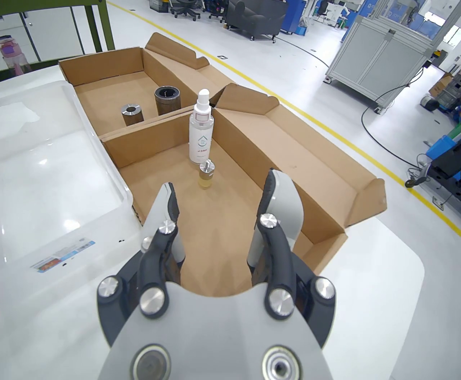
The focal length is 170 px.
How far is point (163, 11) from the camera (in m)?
3.366
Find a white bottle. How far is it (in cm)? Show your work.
Position in the image: (200, 120)
Edge pixels: (189, 126), (213, 126)
Apparent size = 213 − 189 = 24 px
Real size ≈ 3.9 cm
Distance from the camera = focal length × real size / apparent size = 170 × 3.9 / 24 = 27.6 cm
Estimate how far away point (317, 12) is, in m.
5.346
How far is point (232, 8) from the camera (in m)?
3.051
